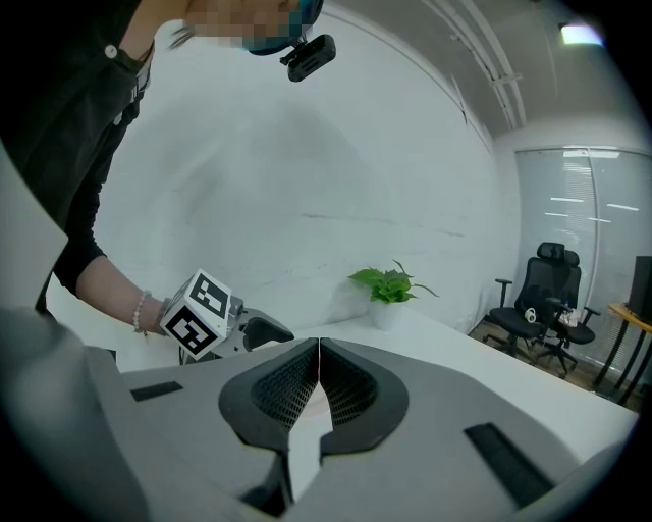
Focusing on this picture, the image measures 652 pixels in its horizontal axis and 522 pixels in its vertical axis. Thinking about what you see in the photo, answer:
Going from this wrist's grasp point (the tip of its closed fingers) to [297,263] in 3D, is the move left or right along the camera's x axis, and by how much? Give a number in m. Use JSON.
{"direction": "left", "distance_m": 0.066}

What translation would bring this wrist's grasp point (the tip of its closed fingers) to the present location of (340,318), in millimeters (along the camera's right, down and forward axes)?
(53, 135, 368)

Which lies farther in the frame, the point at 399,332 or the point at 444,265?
the point at 444,265

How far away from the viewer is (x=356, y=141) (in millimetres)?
398

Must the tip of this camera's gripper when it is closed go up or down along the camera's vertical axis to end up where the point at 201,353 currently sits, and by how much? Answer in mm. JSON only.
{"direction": "down", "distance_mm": 66}

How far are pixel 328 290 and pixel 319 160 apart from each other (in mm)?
360

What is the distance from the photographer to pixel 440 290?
733 mm

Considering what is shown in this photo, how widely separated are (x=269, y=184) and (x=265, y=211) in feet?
0.220

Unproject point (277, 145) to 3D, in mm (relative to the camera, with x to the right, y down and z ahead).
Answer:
(-120, -283, 318)

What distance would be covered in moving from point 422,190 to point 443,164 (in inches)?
11.58

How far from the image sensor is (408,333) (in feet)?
1.293

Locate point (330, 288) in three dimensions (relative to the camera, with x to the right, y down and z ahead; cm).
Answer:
(1.2, 8.1, 44.1)

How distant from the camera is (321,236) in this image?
0.405 meters

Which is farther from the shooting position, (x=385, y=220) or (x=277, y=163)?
(x=385, y=220)

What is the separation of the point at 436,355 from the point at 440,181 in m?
0.745

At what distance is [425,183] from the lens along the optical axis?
0.552 metres

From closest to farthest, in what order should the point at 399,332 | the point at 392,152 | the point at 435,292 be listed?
the point at 399,332 < the point at 392,152 < the point at 435,292

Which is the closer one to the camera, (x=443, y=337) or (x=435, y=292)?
(x=443, y=337)

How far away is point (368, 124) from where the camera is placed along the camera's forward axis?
405mm

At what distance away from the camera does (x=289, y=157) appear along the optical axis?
1.103ft

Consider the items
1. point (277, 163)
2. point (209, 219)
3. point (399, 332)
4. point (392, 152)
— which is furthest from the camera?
point (392, 152)

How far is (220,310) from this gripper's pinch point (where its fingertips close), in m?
0.146

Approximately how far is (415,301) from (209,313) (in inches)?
29.21

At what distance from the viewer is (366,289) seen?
497 millimetres

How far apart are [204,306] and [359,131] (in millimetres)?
580

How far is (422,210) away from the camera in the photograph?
562 millimetres

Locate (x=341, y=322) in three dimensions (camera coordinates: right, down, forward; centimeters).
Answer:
(4.9, 19.9, 46.7)
